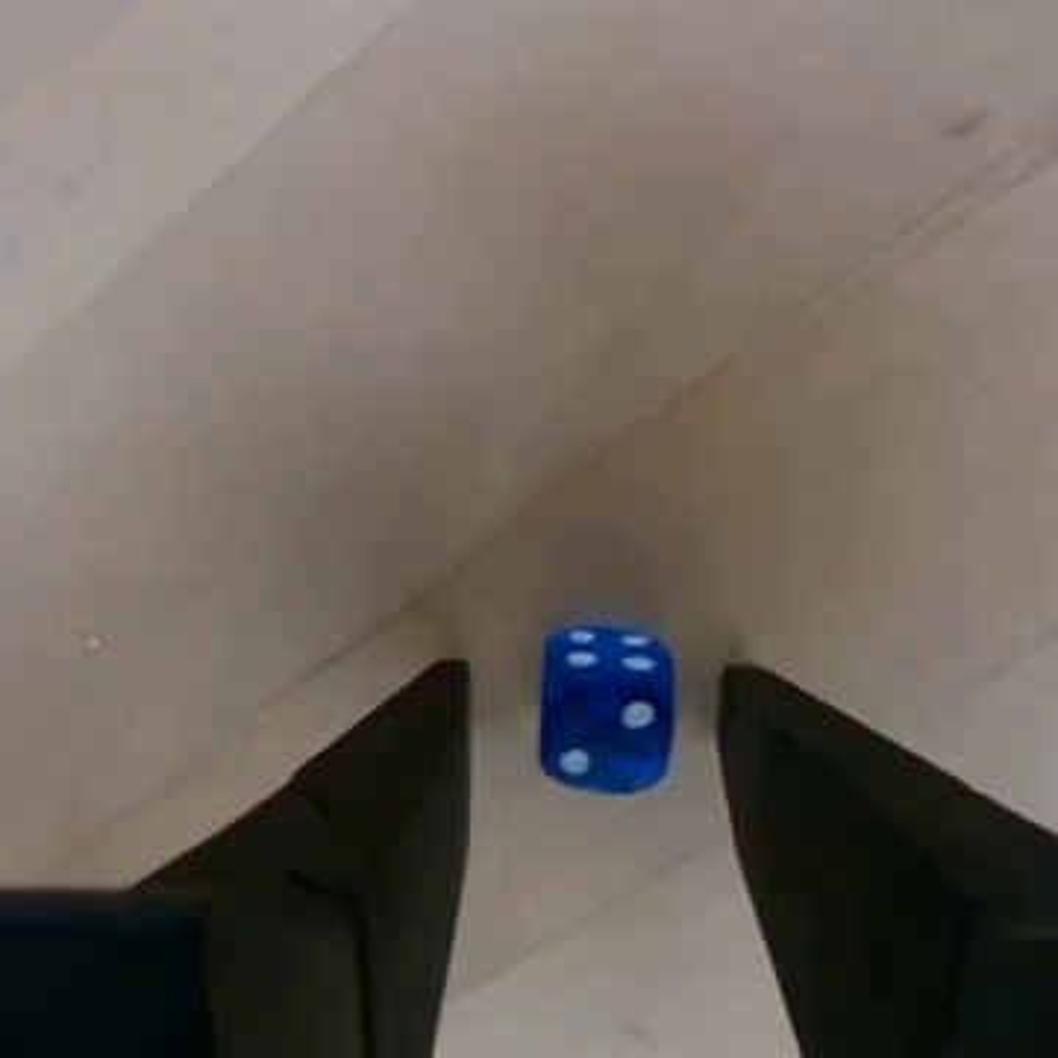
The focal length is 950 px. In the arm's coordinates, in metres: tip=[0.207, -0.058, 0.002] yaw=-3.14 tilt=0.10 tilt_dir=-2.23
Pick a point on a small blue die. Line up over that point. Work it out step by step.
Small blue die: pixel (603, 709)
Going straight down, the gripper lands at: (590, 706)
Gap right in the image ~ 0.000 m
Gap up in the image ~ 0.003 m
Image right, in the arm's axes = (cos(yaw), sin(yaw)) = (cos(-3.14), sin(-3.14)) = (-1.000, -0.002)
Image up, in the arm's axes = (-sin(yaw), cos(yaw)) = (0.002, -1.000)
Move = gap right * image right + gap up * image up = 0.000 * (-1.000, -0.002) + 0.003 * (0.002, -1.000) = (0.000, -0.003) m
New position = tip + move = (0.207, -0.058) + (0.000, -0.003) = (0.207, -0.061) m
Distance to move = sqrt(0.000**2 + (-0.003)**2) = 0.003 m
Lined up to begin with (within 0.02 m)? 0.003 < 0.02, so yes
